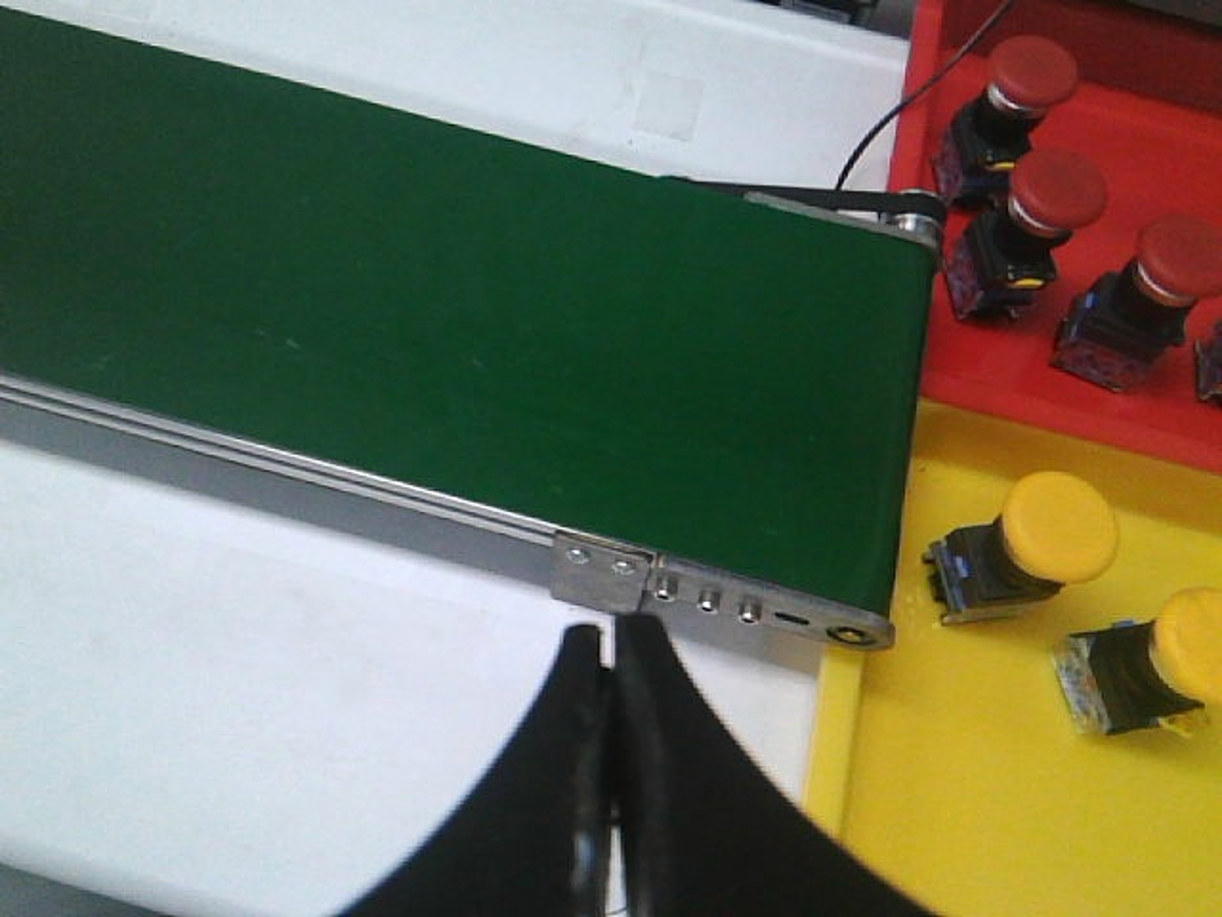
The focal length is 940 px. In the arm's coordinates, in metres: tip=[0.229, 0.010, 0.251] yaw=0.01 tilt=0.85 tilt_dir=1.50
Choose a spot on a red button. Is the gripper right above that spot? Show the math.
Red button: at (1033, 71)
Where the gripper would land: (567, 853)
Error right in the image ≈ 0.190 m
Error up in the image ≈ 0.292 m
Image right, in the arm's axes = (cos(yaw), sin(yaw)) = (cos(0.01), sin(0.01)) = (1.000, 0.010)
Image up, in the arm's axes = (-sin(yaw), cos(yaw)) = (-0.010, 1.000)
Move = error right · image right + error up · image up = 0.190 · (1.000, 0.010) + 0.292 · (-0.010, 1.000) = (0.187, 0.294) m
Target = tip + move = (0.229, 0.010) + (0.187, 0.294) = (0.416, 0.304) m
Distance to move = √(0.187² + 0.294²) = 0.348 m
Lined up (within 0.02 m)? 0.348 ≥ 0.02, so no
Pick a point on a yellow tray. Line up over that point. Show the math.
Yellow tray: at (957, 778)
Where the gripper would land: (567, 853)
Error right in the image ≈ 0.142 m
Error up in the image ≈ 0.025 m
Image right, in the arm's axes = (cos(yaw), sin(yaw)) = (cos(0.01), sin(0.01)) = (1.000, 0.010)
Image up, in the arm's axes = (-sin(yaw), cos(yaw)) = (-0.010, 1.000)
Move = error right · image right + error up · image up = 0.142 · (1.000, 0.010) + 0.025 · (-0.010, 1.000) = (0.142, 0.026) m
Target = tip + move = (0.229, 0.010) + (0.142, 0.026) = (0.371, 0.036) m
Distance to move = √(0.142² + 0.026²) = 0.144 m
Lined up before moving (within 0.02 m)? 0.144 ≥ 0.02, so no
